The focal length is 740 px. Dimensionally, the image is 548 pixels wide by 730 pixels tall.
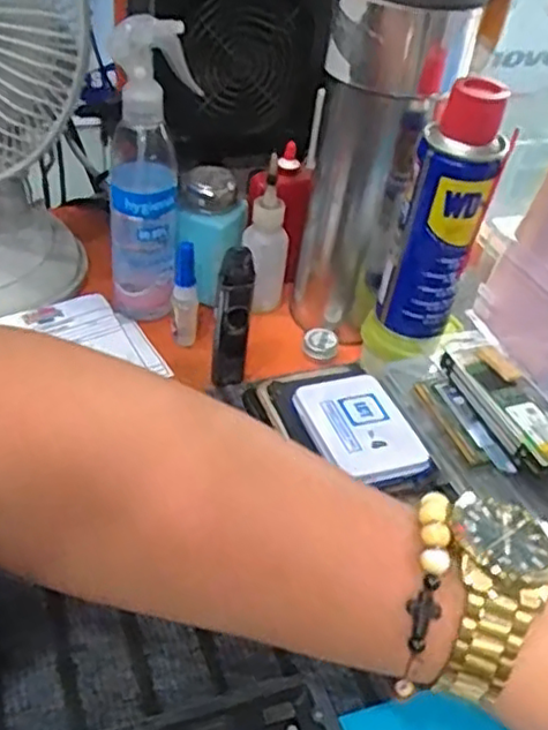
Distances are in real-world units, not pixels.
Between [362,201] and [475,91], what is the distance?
120 mm

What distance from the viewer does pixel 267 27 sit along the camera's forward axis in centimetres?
56.8

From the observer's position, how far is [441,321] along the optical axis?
52.9cm

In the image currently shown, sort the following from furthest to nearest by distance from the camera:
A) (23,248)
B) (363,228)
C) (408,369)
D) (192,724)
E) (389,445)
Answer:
(23,248) > (363,228) > (408,369) > (389,445) > (192,724)

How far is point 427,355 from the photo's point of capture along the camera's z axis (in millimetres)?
512

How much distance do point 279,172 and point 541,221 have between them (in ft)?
0.69

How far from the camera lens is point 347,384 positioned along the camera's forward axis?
1.553ft

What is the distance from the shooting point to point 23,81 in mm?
464

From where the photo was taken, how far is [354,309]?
0.58 m

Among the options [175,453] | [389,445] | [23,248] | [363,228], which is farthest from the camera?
[23,248]

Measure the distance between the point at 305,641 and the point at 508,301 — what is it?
27.9 centimetres

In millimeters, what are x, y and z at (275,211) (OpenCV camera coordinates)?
(0, -118, 565)

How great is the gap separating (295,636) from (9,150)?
38.7cm

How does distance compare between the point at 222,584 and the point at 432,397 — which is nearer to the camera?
the point at 222,584

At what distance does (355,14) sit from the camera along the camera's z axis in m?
0.45

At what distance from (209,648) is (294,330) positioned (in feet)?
0.96

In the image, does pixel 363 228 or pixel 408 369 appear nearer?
pixel 408 369

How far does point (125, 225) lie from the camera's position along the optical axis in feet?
1.75

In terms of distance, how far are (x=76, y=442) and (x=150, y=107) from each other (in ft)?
1.00

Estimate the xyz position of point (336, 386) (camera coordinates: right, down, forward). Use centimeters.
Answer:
(3.9, 1.4, 47.0)

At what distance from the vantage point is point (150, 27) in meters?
0.46

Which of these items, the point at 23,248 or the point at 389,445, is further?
the point at 23,248

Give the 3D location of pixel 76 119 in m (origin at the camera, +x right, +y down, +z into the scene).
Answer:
(-0.173, -0.215, 0.632)
